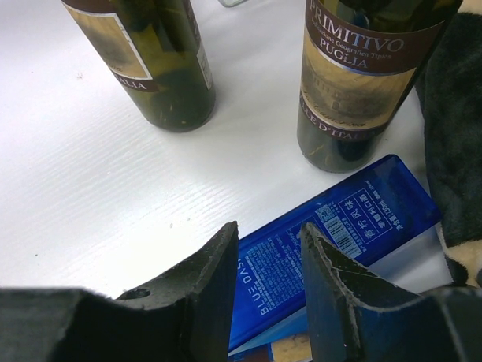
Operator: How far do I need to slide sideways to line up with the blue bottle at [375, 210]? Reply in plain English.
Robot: Probably 7.3 cm to the right.
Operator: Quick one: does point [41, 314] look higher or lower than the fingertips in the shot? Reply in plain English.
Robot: In the shot, point [41, 314] appears lower than the fingertips.
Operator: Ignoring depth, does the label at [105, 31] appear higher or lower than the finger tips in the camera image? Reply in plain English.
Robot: The label at [105, 31] is higher in the camera image.
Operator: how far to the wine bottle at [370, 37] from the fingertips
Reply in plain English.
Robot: It's 9.8 cm.
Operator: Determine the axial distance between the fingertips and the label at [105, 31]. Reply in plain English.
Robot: That'd be 12.1 cm.
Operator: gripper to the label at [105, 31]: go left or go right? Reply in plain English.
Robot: Going by the photo, left.
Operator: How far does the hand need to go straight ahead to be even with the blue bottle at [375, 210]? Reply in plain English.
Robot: About 5.6 cm along the axis.
